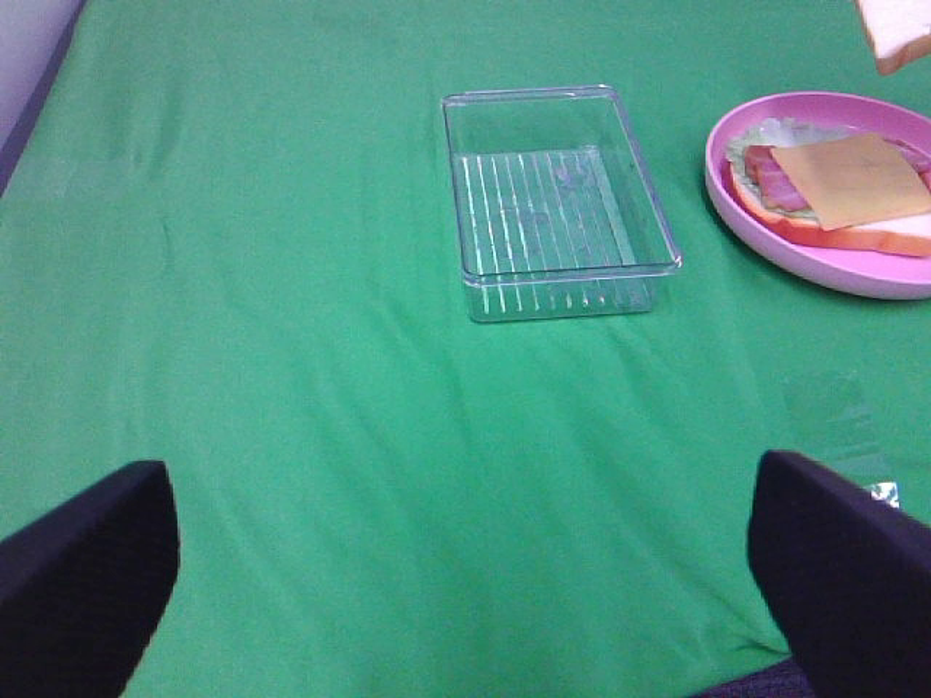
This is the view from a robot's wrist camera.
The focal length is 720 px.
**Question:** Quick check: fingertips to the round pink plate seen at (874, 275), along the approach axis, how far (centimeters)?
**Answer:** 32.6 centimetres

**Question:** Which way should the end effector shift to line up with the round pink plate seen at (874, 275), left or right?
**Answer:** Right

